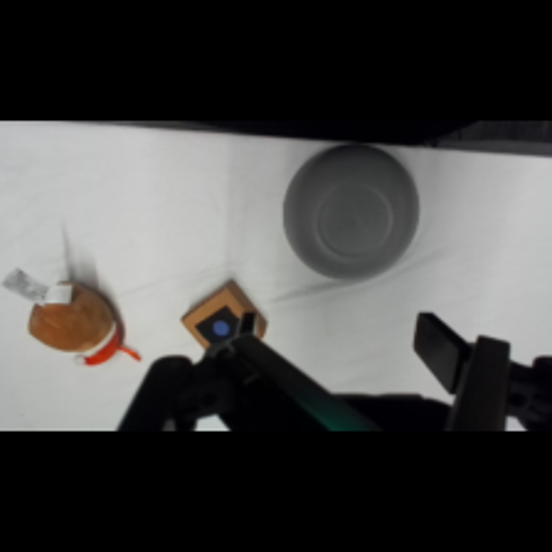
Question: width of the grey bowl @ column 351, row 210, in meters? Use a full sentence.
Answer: The real width of the grey bowl @ column 351, row 210 is roughly 0.151 meters.

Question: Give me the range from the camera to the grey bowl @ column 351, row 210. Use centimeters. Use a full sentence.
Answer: The distance from the camera to the grey bowl @ column 351, row 210 is 33.7 centimeters.

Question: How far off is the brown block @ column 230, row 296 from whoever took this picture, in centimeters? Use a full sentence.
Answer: The camera is separated from the brown block @ column 230, row 296 by 40.6 centimeters.

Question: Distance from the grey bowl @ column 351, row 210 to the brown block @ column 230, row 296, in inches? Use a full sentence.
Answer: The 3D distance between the brown block @ column 230, row 296 and the grey bowl @ column 351, row 210 comes to 7.5 inches.

